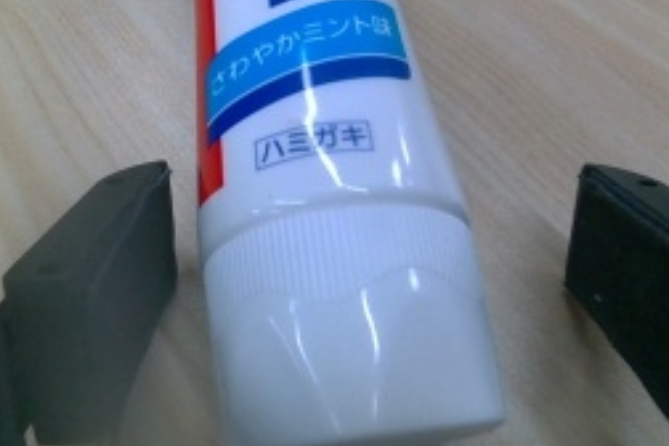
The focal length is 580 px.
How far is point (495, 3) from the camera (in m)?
0.138
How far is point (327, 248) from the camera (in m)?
0.067
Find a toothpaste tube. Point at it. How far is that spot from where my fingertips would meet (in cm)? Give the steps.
Where the fingertips would meet: pixel (365, 200), depth ≈ 11.2 cm
Toothpaste tube: pixel (354, 346), depth ≈ 6.4 cm
Ahead = object depth - fingertip depth = 6.4 - 11.2 = -4.8 cm
Right of the fingertips ≈ -0.5 cm
Down from the fingertips ≈ 1.3 cm
Straight-line distance = √(ahead² + right² + down²) = √((-4.8)² + (-0.5)² + 1.3²) = 5.0 cm
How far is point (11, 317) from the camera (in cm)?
6.1
